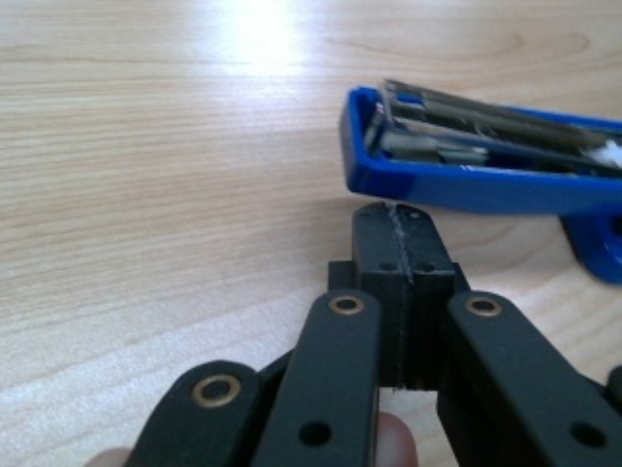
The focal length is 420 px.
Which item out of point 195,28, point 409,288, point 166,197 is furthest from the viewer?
point 195,28

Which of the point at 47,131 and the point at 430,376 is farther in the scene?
the point at 47,131

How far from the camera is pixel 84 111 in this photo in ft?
0.427

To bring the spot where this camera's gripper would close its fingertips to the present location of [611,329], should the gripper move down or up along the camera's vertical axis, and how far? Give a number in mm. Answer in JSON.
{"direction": "down", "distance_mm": 21}

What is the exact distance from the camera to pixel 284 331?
10.4 centimetres

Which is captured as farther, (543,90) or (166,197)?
(543,90)

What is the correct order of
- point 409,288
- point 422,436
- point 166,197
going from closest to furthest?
point 409,288 → point 422,436 → point 166,197

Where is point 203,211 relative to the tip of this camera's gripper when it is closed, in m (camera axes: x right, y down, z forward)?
(-0.048, -0.014, 0.006)

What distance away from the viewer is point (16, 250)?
105mm

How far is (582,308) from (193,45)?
155 mm

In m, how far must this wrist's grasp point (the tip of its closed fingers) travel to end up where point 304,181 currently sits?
0.035

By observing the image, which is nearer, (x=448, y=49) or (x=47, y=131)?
(x=47, y=131)

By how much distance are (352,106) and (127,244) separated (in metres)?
0.066

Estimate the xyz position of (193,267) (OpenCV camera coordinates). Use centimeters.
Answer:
(-2.9, 0.9, 10.9)

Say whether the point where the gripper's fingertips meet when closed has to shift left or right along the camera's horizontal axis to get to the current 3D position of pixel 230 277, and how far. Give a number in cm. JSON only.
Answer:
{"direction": "left", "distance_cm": 3.9}

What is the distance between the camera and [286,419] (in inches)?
1.59

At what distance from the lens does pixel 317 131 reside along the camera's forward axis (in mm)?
140

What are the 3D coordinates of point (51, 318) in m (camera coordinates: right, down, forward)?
(-0.057, 0.019, 0.098)

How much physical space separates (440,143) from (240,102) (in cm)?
7.5

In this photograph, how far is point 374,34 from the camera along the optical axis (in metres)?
0.174

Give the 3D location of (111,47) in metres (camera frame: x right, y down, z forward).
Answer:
(-0.066, -0.062, 0.146)

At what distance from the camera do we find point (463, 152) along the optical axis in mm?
95

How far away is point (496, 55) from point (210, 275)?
0.520 ft

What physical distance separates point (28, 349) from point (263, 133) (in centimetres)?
8.3

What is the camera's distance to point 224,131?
134mm

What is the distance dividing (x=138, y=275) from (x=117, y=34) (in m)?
0.093

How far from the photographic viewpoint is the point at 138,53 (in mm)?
146
